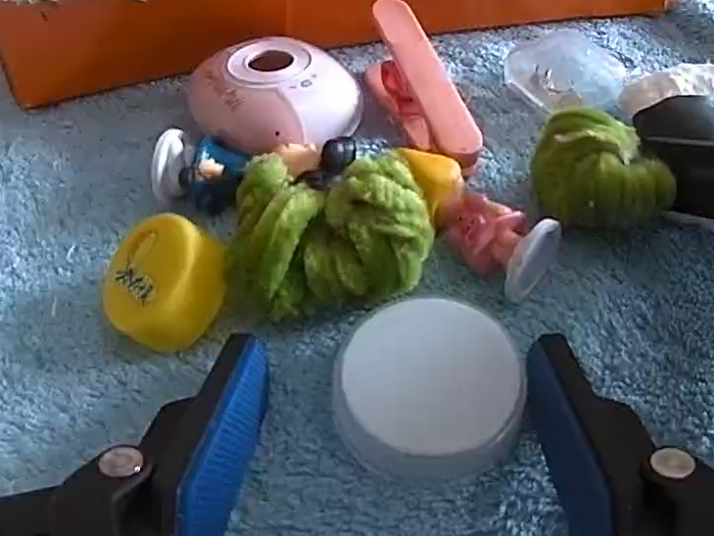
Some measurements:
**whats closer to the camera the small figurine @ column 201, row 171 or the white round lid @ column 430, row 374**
The white round lid sits closer.

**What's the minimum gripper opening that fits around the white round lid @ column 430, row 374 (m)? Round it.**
I'd put it at 0.04 m.

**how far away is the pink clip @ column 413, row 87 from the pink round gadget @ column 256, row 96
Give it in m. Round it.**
Straight line: 0.04 m.

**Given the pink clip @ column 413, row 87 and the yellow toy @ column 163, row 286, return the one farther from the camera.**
My answer is the pink clip.

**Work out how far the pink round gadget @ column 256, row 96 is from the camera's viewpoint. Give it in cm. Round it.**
Around 15 cm.

